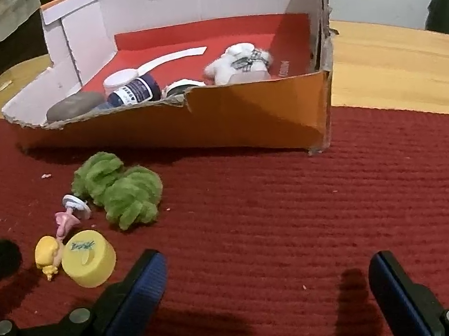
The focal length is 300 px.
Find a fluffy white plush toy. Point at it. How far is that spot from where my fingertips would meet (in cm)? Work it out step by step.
Where the fingertips would meet: at (271, 257), depth ≈ 12.9 cm
Fluffy white plush toy: at (242, 56), depth ≈ 25.8 cm
Forward = object depth − fingertip depth = 25.8 − 12.9 = 12.9 cm
Right of the fingertips ≈ -2.5 cm
Down from the fingertips ≈ -14.7 cm
Straight-line distance = √(forward² + right² + down²) = √(12.9² + (-2.5)² + (-14.7)²) = 19.7 cm
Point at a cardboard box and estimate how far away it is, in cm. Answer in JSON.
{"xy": [282, 111], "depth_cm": 15.8}
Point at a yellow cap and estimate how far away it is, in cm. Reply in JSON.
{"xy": [89, 255], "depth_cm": 12.8}
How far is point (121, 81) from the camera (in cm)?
25.4
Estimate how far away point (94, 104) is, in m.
0.223
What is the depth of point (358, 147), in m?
0.192
